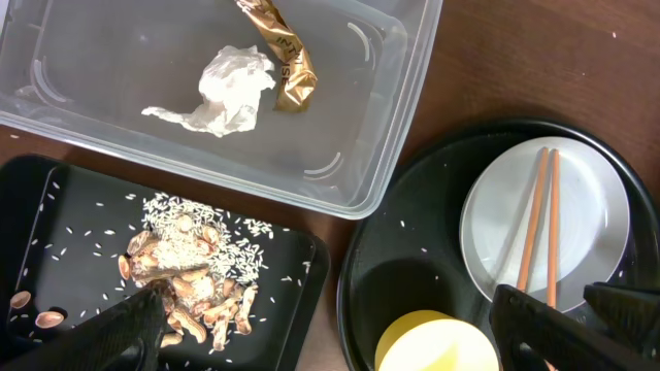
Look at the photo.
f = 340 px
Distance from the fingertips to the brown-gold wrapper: 23 centimeters.
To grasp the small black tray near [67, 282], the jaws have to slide left.
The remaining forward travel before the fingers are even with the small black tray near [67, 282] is 16 centimeters.
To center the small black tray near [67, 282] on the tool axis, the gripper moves 24 centimeters left and 14 centimeters down.
